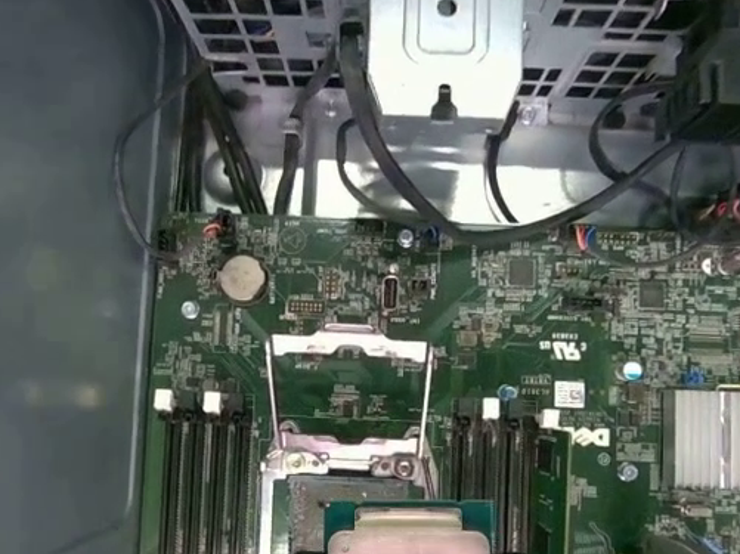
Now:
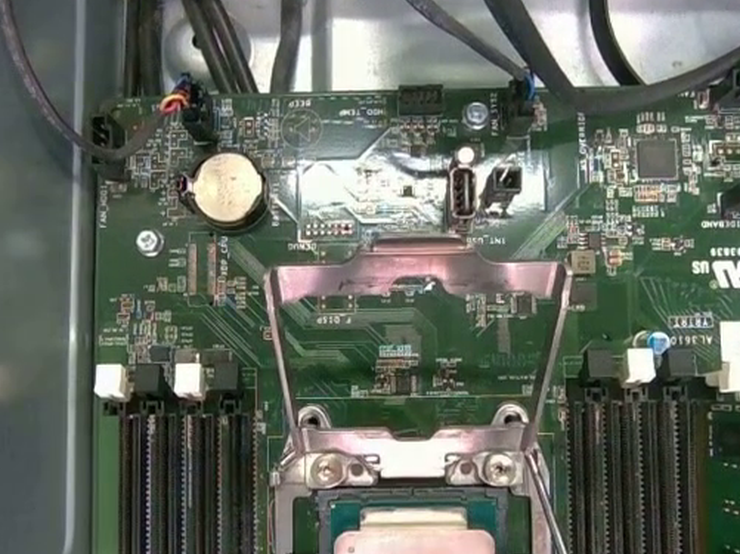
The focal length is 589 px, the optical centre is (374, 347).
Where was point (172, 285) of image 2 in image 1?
[202, 338]
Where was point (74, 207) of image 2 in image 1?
[143, 284]
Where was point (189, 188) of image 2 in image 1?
[218, 277]
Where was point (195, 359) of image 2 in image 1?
[216, 387]
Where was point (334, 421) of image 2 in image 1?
[302, 430]
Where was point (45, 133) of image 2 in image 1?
[130, 243]
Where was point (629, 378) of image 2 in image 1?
[484, 416]
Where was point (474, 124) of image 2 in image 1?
[404, 244]
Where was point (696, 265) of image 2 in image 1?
[542, 343]
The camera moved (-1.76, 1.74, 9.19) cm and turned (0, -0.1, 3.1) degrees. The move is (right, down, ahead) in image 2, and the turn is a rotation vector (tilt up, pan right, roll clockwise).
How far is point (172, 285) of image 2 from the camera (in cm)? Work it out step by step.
In image 1: (202, 338)
Lens distortion: small
Without the rotation = (202, 338) rotated by (0, 0.1, -3.1) degrees = (203, 347)
Parallax in y = 347 − 285 = 62 px
Pixels from centre = 347 − 347 = 0 px
Depth = (focal length × move down − pixels from centre × move ahead) ÷ parallax = (589 × 1.74 − 0 × 9.19) ÷ 62 = (1024.86 − 0) ÷ 62 = 1024.86 ÷ 62 = 16.5 cm
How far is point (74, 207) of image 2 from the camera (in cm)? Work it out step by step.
In image 1: (143, 284)
Lens distortion: small
Without the rotation = (143, 284) rotated by (0, 0.1, -3.1) degrees = (141, 297)
Parallax in y = 297 − 207 = 90 px
Pixels from centre = 297 − 347 = -50 px
Depth = (focal length × move down − pixels from centre × move ahead) ÷ parallax = (589 × 1.74 − (-50) × 9.19) ÷ 90 = (1024.86 − (-459.5)) ÷ 90 = 1484.36 ÷ 90 = 16.5 cm
